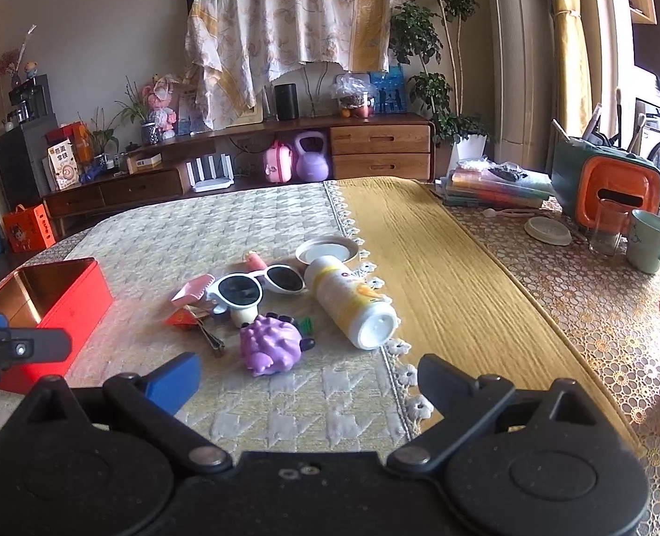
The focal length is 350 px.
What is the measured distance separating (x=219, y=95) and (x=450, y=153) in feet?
4.190

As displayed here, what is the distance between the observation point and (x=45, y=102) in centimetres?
166.4

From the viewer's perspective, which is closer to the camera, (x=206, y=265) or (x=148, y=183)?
(x=206, y=265)

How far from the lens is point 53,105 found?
173.0cm

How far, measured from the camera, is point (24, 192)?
1.717 m

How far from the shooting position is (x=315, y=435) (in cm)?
22.4

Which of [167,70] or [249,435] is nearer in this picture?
[249,435]

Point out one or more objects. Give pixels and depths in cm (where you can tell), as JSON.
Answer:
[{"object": "orange-and-green case", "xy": [607, 190]}, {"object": "yellow runner", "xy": [435, 274], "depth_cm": 39.4}, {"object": "green mug", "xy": [649, 241]}]

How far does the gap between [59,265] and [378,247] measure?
438mm

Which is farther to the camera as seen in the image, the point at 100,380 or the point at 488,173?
the point at 488,173

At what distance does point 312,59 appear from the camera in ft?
5.204

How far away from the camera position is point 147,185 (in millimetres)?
1743

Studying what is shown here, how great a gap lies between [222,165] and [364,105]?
0.857 metres

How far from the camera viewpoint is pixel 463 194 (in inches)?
22.58

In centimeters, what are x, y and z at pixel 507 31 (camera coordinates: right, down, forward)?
(89.1, -116.3, 124.7)

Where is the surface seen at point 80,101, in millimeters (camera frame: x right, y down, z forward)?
(-1704, -1174, 1738)

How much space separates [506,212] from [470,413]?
1.819 ft

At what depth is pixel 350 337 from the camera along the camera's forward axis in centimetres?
28.1
